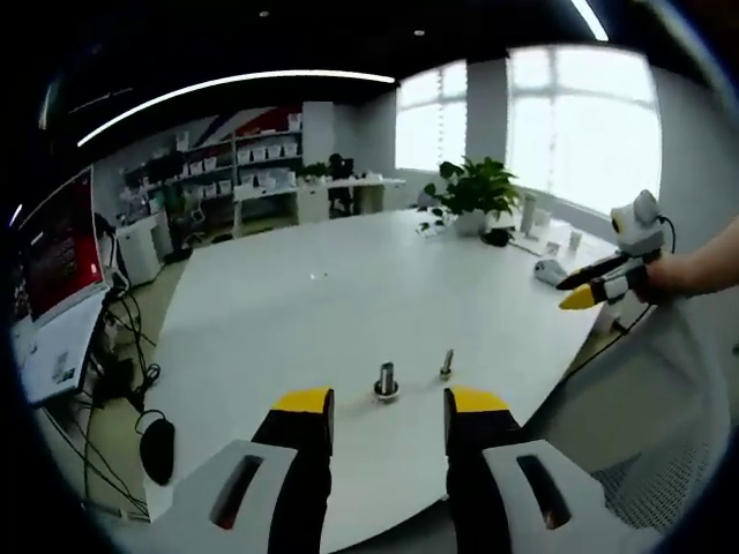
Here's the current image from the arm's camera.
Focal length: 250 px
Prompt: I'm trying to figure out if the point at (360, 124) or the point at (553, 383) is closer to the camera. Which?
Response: the point at (553, 383)

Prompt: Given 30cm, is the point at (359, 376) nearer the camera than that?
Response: no

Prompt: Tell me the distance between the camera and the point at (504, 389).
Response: 33.7cm

